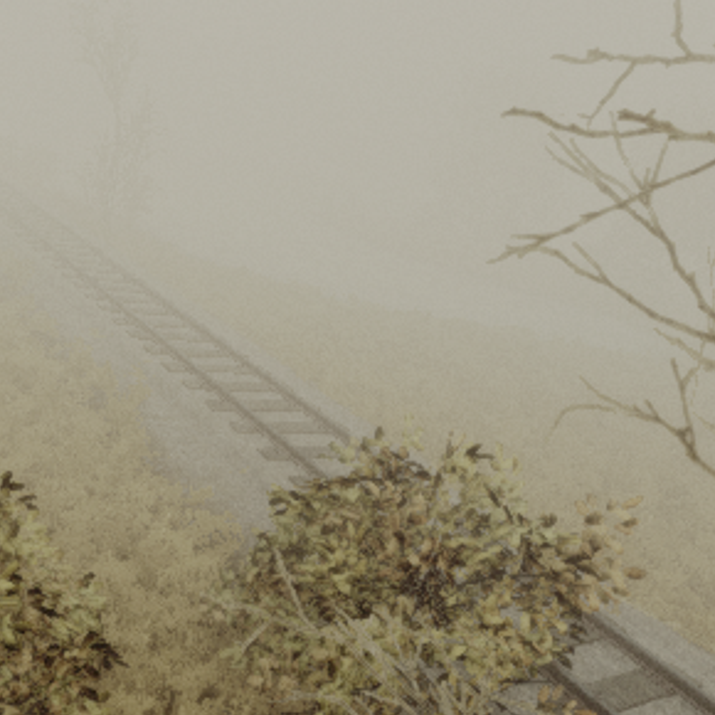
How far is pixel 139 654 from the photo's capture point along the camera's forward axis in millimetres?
8264

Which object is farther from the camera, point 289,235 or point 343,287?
point 289,235

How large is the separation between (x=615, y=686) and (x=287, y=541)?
4.62 m

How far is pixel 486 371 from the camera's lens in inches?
959

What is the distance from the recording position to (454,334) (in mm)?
27267

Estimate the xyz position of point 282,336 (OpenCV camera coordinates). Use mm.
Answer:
(-2258, -604, 22476)

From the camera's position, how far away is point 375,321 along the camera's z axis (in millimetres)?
26237

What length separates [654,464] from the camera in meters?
19.1

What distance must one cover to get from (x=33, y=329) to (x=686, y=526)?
1408cm

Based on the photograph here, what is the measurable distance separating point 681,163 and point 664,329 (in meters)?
8.86

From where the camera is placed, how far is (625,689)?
9640mm

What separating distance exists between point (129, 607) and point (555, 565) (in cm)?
462

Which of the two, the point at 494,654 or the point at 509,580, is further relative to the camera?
the point at 509,580

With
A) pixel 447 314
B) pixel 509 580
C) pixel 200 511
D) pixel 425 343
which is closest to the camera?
pixel 509 580

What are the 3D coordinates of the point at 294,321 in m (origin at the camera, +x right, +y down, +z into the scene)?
(-2.00, -1.07, 23.53)

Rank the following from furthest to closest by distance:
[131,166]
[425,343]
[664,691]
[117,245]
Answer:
[131,166]
[117,245]
[425,343]
[664,691]

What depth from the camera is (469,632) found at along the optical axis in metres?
6.77

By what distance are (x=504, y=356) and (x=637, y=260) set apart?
81.3 ft

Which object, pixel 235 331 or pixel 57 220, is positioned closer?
pixel 235 331
